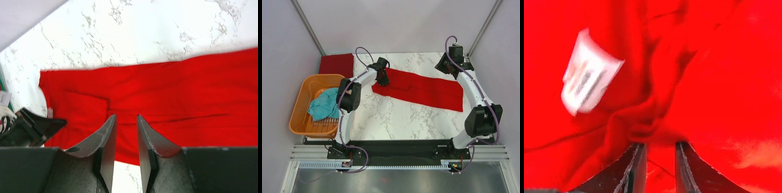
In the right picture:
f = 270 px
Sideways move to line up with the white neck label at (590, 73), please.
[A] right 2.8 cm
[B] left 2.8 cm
[B] left 2.8 cm
